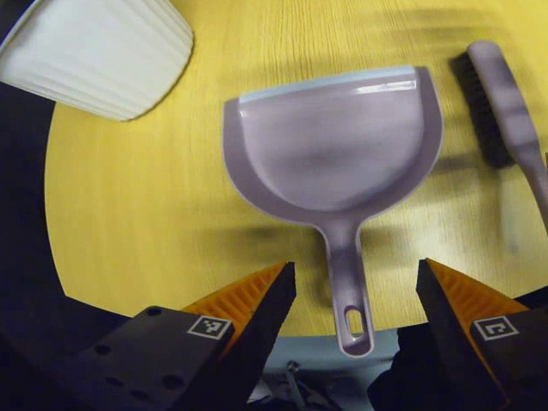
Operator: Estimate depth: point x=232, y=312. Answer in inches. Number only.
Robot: 3.9
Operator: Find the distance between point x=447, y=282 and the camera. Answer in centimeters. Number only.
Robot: 9.7
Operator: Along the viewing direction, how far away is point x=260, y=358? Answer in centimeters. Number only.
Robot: 9.4
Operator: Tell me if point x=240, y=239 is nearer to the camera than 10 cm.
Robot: nope
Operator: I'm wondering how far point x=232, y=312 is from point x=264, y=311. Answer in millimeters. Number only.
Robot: 15
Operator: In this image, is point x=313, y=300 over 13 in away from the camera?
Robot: nope
